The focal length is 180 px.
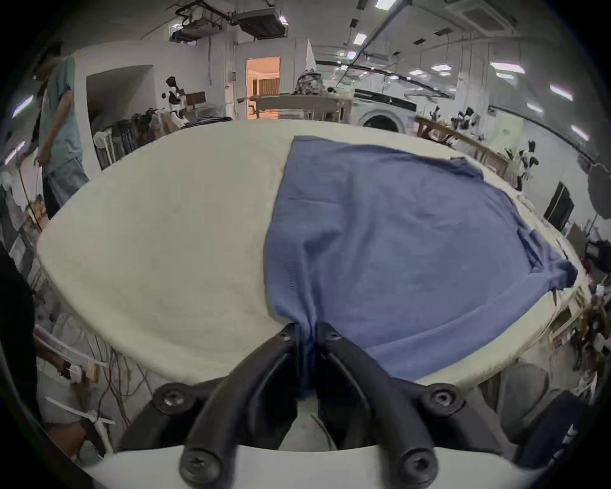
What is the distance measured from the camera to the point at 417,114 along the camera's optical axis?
112.9cm

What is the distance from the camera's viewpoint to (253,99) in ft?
4.128

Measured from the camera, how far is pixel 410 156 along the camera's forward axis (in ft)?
1.159

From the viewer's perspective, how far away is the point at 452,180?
32.7 centimetres

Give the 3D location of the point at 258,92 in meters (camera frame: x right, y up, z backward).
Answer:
(-1.586, 5.134, -4.529)

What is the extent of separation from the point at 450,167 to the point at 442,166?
0.102 feet

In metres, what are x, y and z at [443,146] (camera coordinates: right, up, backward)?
(0.914, 0.657, -0.858)

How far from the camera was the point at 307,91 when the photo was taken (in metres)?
1.273

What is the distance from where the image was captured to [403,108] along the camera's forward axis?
1.110 meters

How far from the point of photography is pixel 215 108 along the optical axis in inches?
157.51

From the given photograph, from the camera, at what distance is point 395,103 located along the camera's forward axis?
110.0 centimetres

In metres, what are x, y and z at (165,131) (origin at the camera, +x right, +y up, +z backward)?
(-3.512, 2.860, -3.047)

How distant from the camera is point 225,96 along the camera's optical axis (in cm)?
397.1
